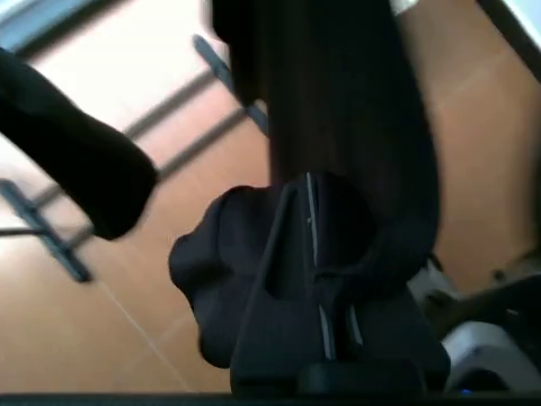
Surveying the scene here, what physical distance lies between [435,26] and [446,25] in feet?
0.15

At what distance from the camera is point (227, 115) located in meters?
1.16

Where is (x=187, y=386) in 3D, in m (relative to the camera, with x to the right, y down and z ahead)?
(-0.250, 0.560, 1.126)

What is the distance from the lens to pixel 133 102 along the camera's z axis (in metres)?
1.14

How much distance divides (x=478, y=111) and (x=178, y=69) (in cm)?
103.7

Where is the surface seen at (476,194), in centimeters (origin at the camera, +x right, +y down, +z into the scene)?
(71.8, -2.9, 123.8)

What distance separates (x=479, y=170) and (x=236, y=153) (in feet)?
2.78

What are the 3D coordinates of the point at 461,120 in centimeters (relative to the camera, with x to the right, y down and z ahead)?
(67.5, -29.2, 125.6)

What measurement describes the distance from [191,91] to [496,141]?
1066 millimetres

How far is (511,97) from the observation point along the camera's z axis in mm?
1283

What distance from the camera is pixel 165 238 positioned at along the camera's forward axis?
1.16 meters

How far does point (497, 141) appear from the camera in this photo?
1263 mm

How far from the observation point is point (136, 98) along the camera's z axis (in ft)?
3.75

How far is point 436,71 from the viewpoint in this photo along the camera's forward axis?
49.68 inches

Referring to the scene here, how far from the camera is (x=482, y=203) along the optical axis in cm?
123.7

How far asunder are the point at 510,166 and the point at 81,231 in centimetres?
146.5

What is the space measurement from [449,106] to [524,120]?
0.992 ft

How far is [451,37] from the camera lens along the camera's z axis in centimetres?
128.0
